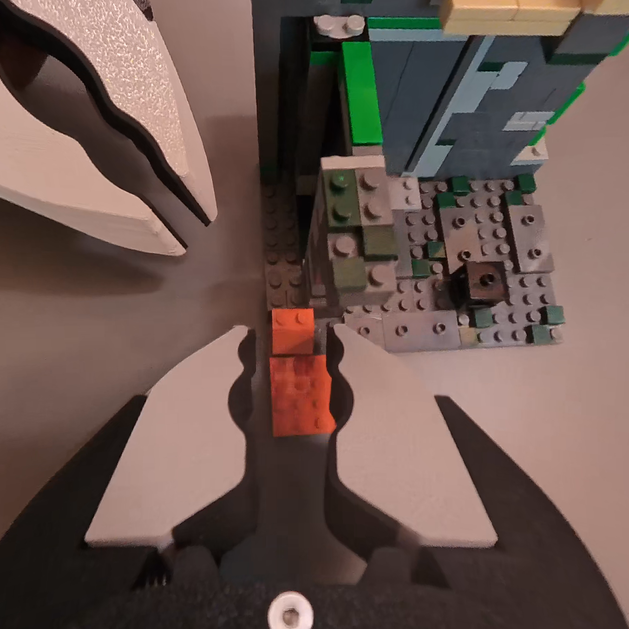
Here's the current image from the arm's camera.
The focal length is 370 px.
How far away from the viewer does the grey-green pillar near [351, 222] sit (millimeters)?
95 mm
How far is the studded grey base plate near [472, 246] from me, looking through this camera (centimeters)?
17.7 cm
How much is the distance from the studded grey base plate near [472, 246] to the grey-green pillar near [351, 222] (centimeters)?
10.3 cm
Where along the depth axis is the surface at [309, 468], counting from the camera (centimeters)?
14.5 cm
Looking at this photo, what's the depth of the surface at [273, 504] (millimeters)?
139 mm
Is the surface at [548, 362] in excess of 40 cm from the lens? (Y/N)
N
